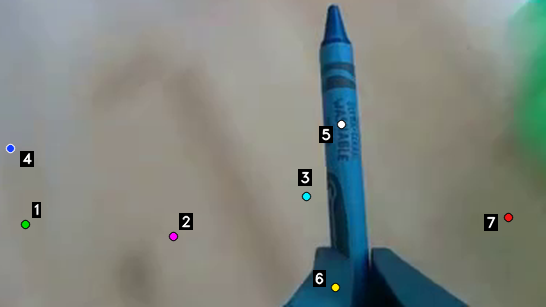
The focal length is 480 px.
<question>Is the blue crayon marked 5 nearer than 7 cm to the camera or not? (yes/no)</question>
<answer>No.</answer>
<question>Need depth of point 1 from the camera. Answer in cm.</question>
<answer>17.2</answer>
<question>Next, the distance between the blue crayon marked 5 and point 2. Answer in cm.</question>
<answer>8.3</answer>
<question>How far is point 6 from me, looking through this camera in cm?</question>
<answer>8.2</answer>
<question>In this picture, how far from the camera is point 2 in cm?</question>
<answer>16.3</answer>
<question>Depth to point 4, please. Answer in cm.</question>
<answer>18.6</answer>
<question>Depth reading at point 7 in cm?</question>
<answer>15.0</answer>
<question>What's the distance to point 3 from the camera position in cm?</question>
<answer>16.3</answer>
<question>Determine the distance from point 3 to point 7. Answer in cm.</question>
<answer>6.8</answer>
